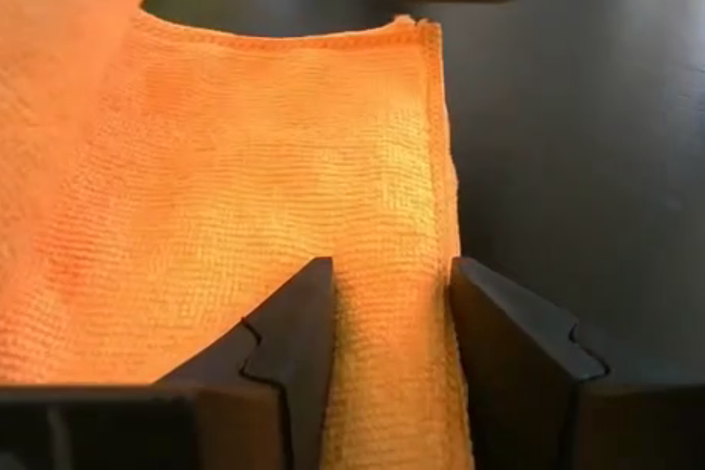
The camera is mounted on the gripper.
end effector tip to the cloth at pixel <116, 161> distance: 7.9 cm
